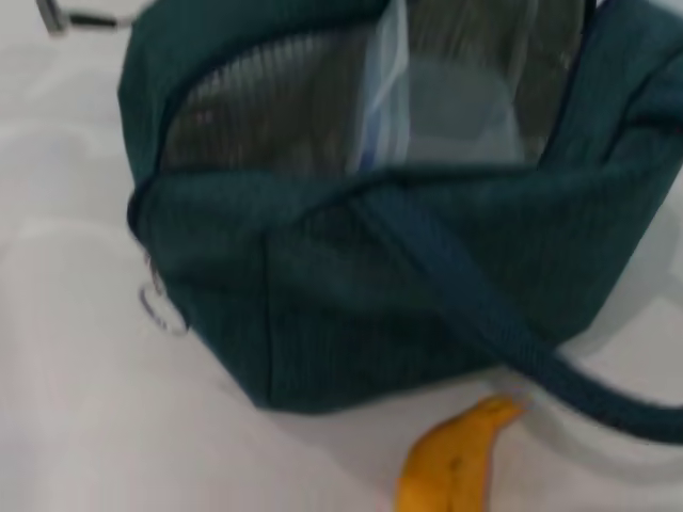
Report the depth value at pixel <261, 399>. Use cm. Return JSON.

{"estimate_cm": 30.5}

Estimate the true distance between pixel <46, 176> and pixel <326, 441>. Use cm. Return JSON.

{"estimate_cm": 27.3}

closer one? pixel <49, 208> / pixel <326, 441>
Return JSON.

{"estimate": "pixel <326, 441>"}

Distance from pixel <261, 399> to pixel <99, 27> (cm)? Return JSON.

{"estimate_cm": 39.9}

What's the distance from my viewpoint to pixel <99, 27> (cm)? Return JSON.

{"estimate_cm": 55.3}

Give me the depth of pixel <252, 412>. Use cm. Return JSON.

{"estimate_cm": 32.4}

